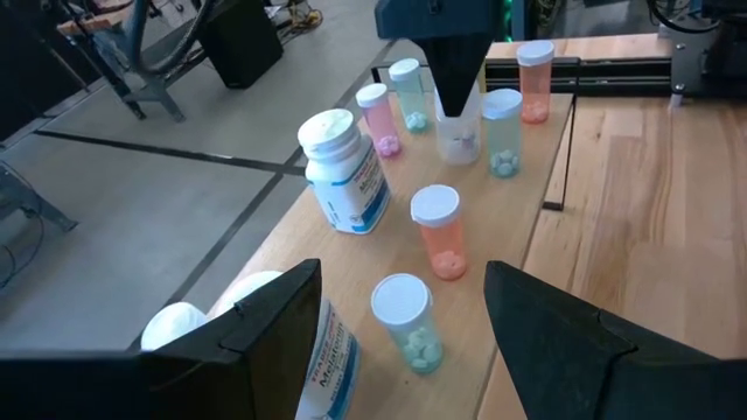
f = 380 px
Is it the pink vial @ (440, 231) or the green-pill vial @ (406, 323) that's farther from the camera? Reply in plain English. As for the pink vial @ (440, 231) and the green-pill vial @ (406, 323), the farther away is the pink vial.
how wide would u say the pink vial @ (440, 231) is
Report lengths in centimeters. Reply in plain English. The width across the pink vial @ (440, 231) works out to 2.3 cm.
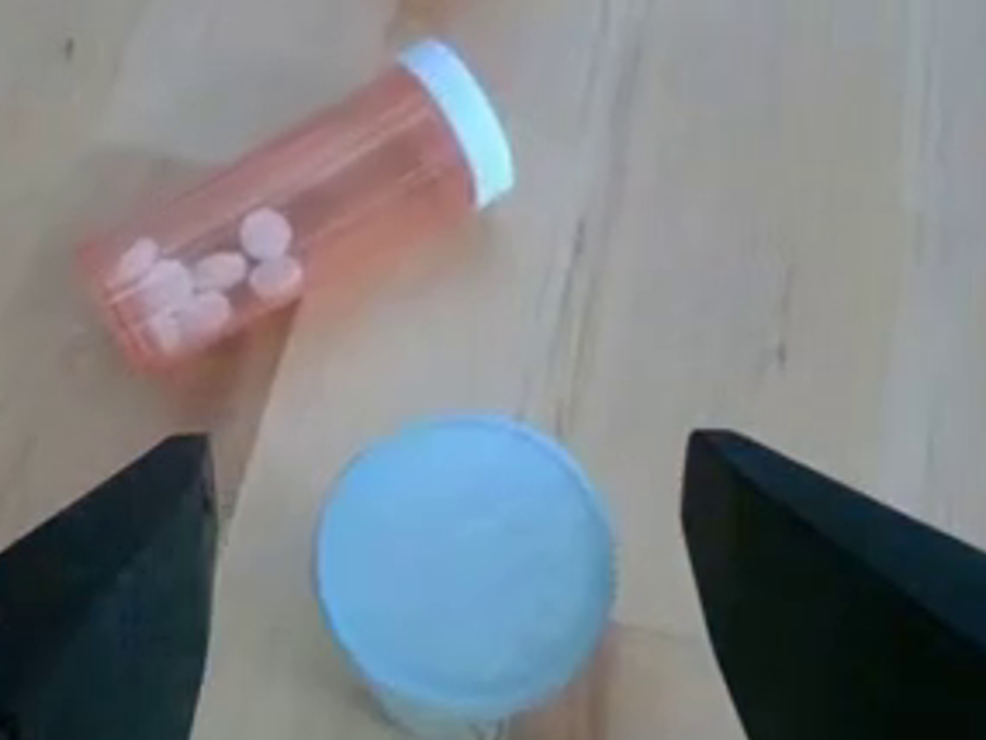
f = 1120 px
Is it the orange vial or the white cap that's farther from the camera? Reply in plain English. As for the orange vial and the white cap, the farther away is the orange vial.
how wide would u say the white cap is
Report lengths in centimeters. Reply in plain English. The width across the white cap works out to 2.6 cm.
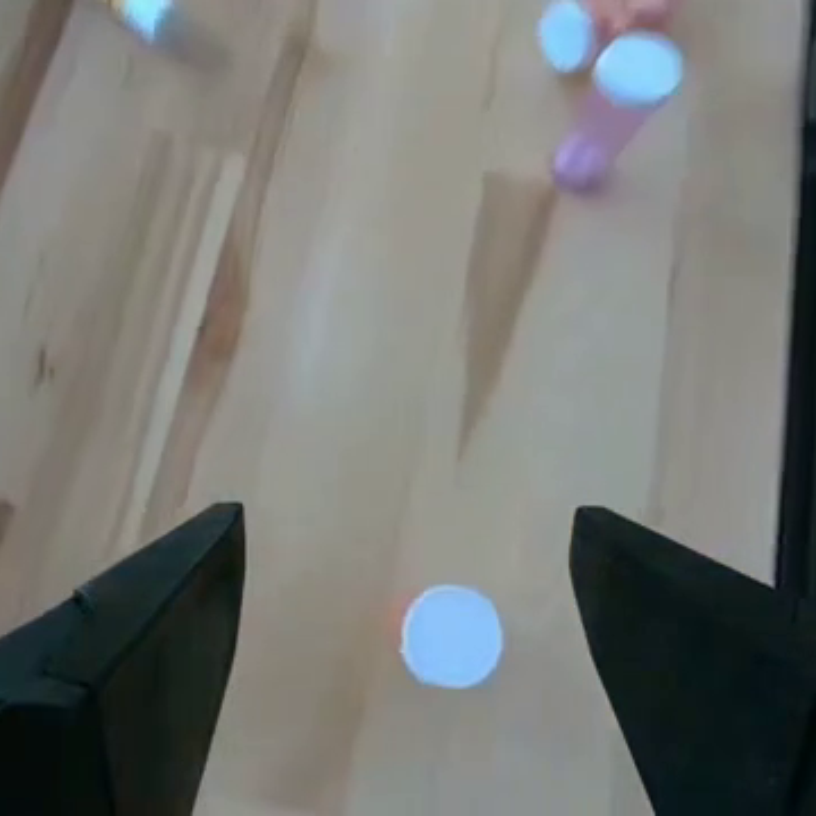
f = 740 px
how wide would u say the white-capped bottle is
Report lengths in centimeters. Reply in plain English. The width across the white-capped bottle works out to 2.7 cm.
